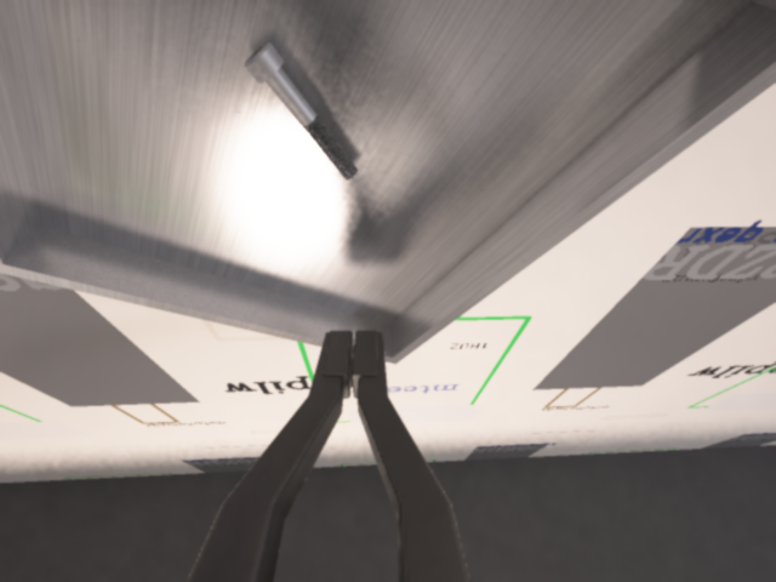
Q1. How far across, left or right, is the bolt from the jaws?
A1. 13 mm left

Q2. how far is the tray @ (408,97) off the gripper centerline, left or right?
A2. 18 mm right

Q3. Point (309,495): nearer than 200 mm to the end effector's fingertips?
A3. no

Q4. Tell me the distance from the viewpoint to the tray.
A4. about 88 mm

Q5. In gripper-forward terms, how far away is the bolt from the tips?
A5. about 6 mm

